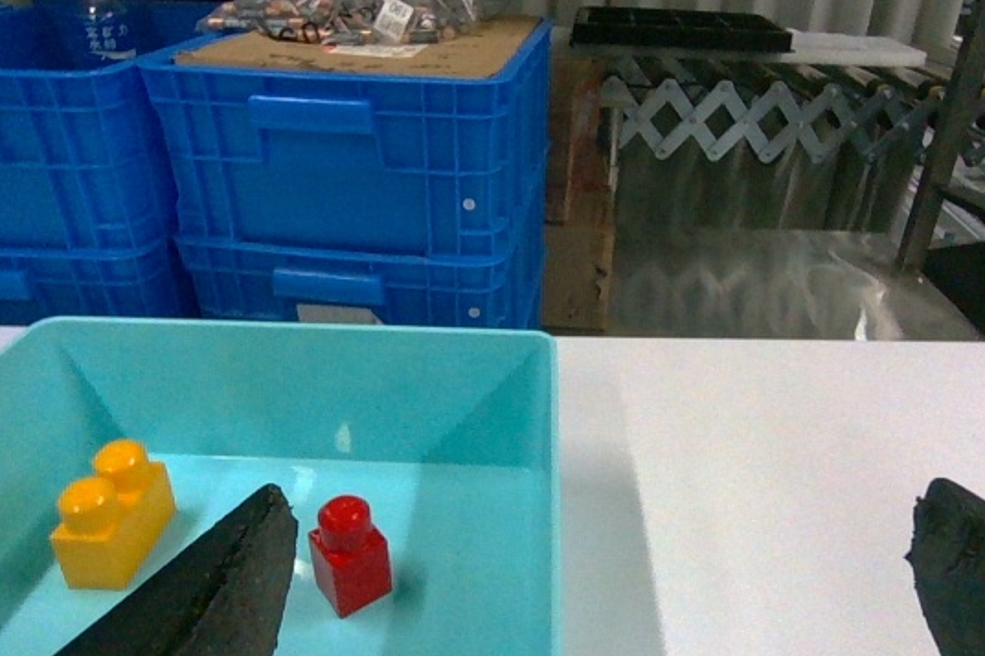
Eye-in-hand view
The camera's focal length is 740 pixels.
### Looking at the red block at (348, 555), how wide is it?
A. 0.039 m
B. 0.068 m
A

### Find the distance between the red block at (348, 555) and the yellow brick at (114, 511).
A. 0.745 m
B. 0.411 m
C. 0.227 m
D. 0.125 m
D

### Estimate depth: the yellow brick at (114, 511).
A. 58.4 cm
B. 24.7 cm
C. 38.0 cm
C

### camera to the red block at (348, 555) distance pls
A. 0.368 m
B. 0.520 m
A

